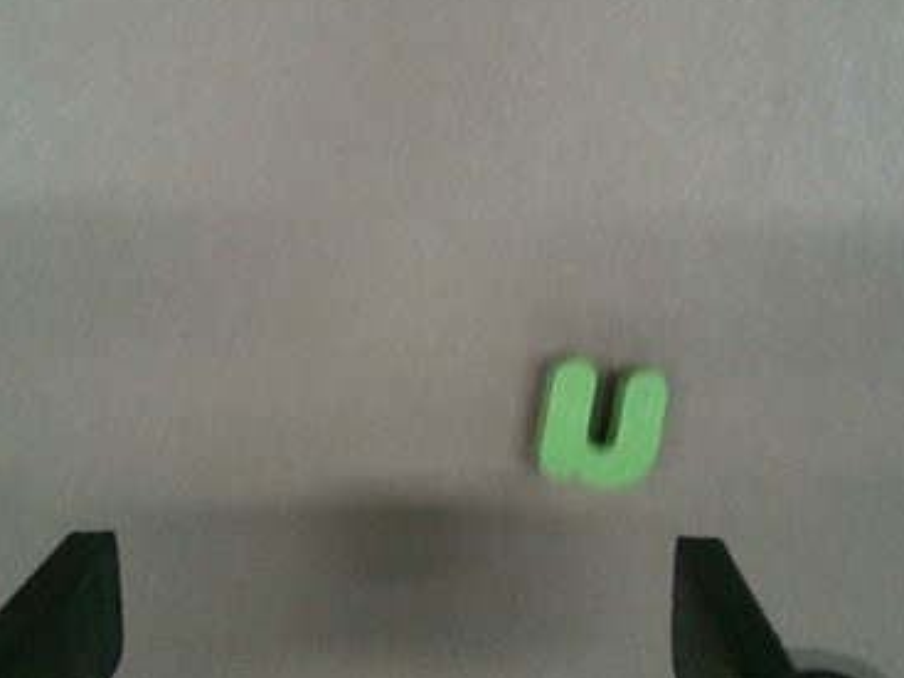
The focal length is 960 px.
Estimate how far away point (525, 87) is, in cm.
19.3
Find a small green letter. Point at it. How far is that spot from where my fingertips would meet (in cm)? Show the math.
Where the fingertips would meet: pixel (396, 591), depth ≈ 16.4 cm
Small green letter: pixel (614, 464), depth ≈ 18.9 cm
Forward = object depth − fingertip depth = 18.9 − 16.4 = 2.5 cm
Right of the fingertips ≈ 4.2 cm
Down from the fingertips ≈ -1.6 cm
Distance = √(forward² + right² + down²) = √(2.5² + 4.2² + (-1.6)²) = 5.1 cm
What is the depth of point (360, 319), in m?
0.195
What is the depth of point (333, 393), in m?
0.195
